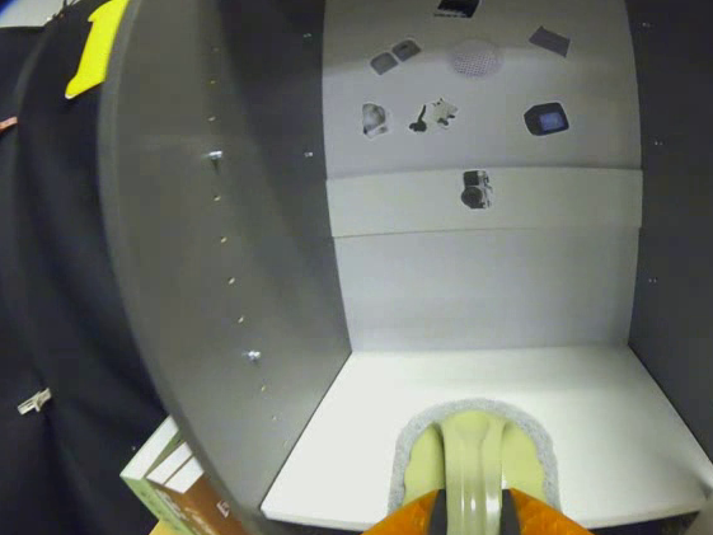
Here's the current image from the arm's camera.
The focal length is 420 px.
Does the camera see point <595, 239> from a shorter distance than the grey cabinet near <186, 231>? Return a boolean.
False
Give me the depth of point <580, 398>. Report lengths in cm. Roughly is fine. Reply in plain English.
Point <580, 398> sits 33 centimetres from the camera.
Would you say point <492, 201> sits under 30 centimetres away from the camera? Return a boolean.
False
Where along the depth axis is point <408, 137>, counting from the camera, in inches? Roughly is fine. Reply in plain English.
The camera is separated from point <408, 137> by 17 inches.
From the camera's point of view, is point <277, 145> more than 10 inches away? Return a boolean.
True
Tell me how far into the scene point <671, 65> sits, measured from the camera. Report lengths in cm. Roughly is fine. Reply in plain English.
Point <671, 65> appears at a camera distance of 26 centimetres.
